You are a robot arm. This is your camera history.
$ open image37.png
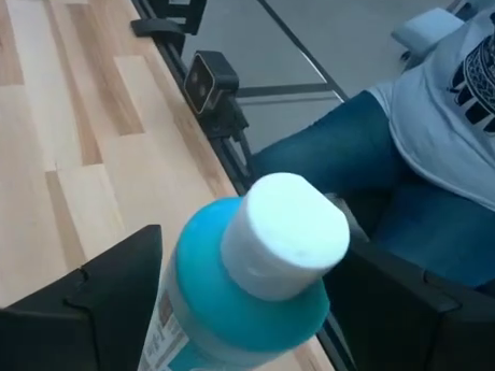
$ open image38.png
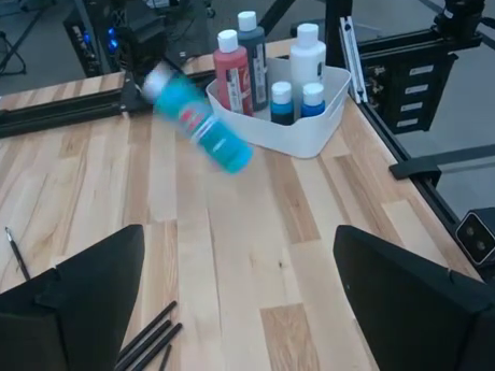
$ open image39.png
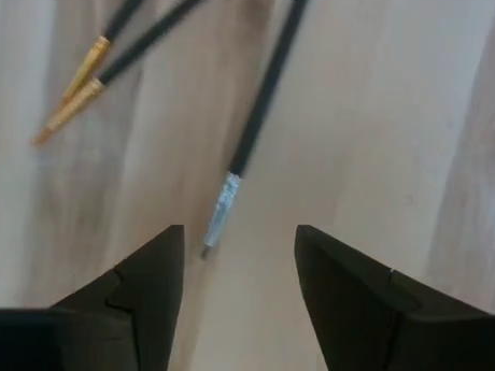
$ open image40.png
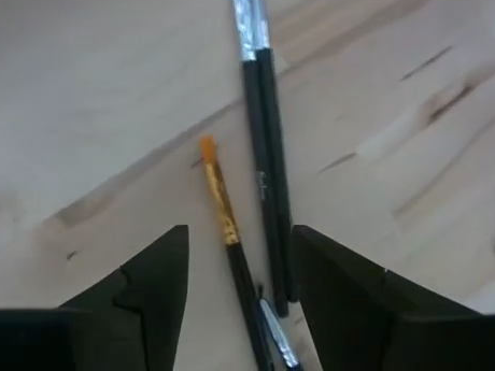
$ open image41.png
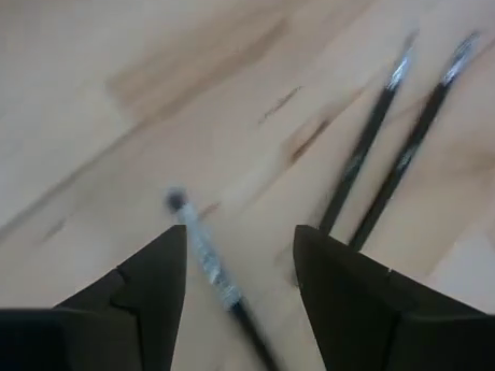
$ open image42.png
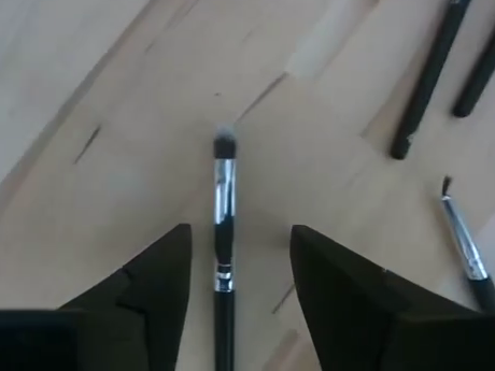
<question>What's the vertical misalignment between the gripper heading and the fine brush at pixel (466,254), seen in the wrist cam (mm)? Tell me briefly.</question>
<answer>A correction of 6 mm down.</answer>
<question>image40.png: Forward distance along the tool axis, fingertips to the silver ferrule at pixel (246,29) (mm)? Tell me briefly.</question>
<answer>Approximately 58 mm.</answer>
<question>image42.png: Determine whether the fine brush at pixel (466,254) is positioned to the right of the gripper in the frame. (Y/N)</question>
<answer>Y</answer>
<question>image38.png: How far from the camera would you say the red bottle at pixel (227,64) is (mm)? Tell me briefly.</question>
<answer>Roughly 497 mm.</answer>
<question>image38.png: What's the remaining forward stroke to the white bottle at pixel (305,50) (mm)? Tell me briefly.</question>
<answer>405 mm.</answer>
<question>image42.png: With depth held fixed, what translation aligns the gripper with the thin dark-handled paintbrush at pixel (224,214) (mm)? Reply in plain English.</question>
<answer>7 mm to the left and 10 mm up, then it's aligned.</answer>
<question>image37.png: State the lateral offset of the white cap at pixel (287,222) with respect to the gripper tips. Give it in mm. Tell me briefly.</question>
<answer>My estimate is 7 mm to the right.</answer>
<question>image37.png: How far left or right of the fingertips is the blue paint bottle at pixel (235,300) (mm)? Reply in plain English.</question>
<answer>Roughly 5 mm to the left for the blue paint bottle at pixel (235,300).</answer>
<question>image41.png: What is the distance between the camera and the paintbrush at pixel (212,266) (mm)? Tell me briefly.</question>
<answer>It's 136 mm away.</answer>
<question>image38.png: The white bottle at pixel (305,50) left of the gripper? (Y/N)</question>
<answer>N</answer>
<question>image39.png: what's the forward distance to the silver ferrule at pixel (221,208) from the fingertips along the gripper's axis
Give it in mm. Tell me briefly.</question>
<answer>About 31 mm, forward only.</answer>
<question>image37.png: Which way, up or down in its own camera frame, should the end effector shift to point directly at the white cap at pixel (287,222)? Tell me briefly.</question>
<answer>I'd say up.</answer>
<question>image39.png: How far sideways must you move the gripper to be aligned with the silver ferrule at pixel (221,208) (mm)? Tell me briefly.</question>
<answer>Best guess: 7 mm to the left.</answer>
